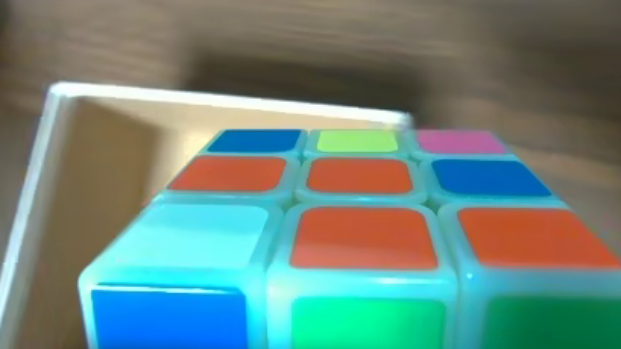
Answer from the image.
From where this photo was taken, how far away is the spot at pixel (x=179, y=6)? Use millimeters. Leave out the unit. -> 372
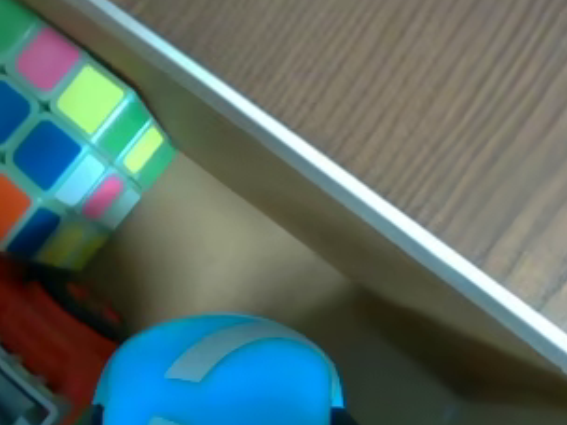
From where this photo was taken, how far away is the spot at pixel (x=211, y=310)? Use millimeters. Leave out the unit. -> 202
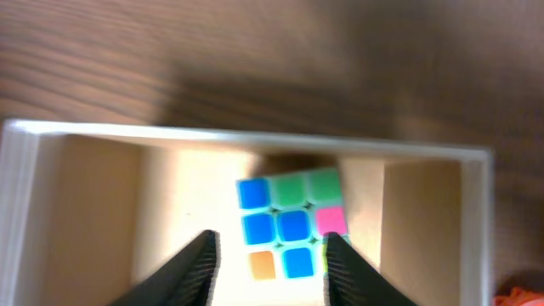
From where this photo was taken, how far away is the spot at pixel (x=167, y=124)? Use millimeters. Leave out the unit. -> 213
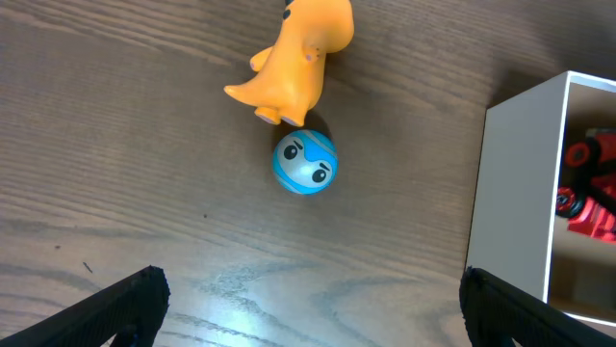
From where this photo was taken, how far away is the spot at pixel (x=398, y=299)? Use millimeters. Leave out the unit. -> 313
